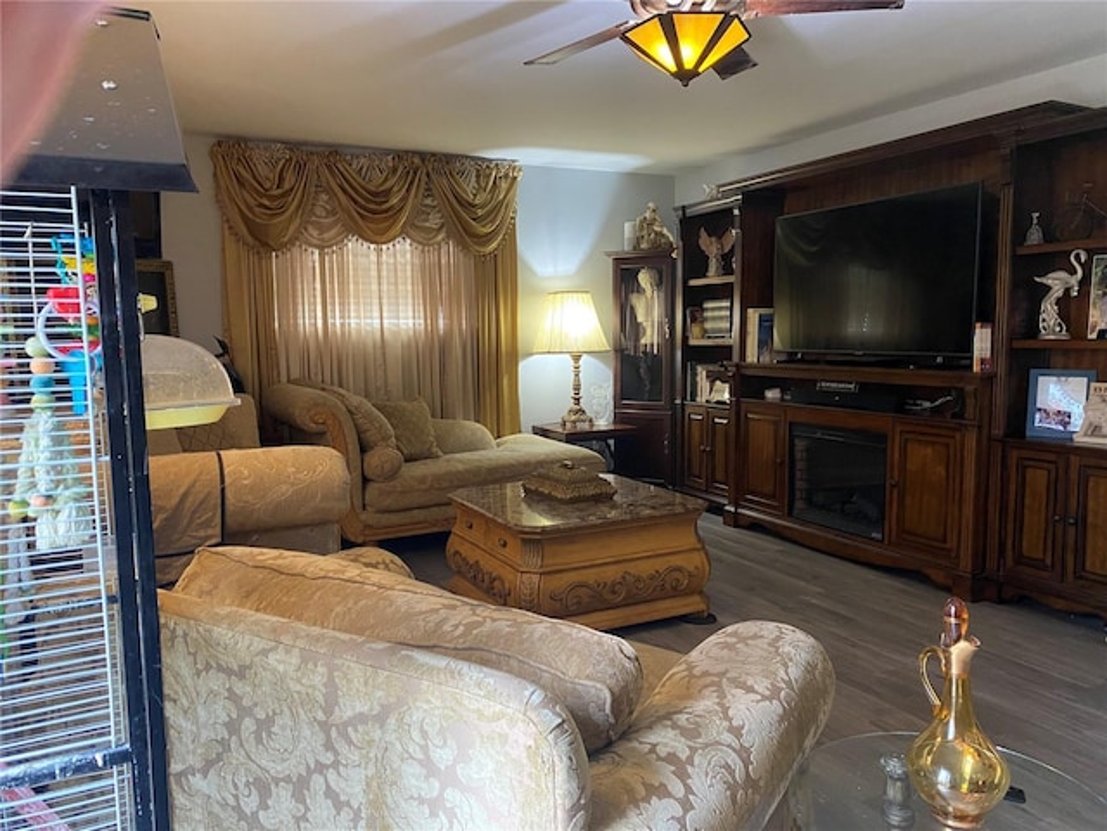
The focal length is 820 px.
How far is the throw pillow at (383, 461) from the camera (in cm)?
421.9
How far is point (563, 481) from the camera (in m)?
3.402
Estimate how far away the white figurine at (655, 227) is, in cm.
572.7
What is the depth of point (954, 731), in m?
1.314
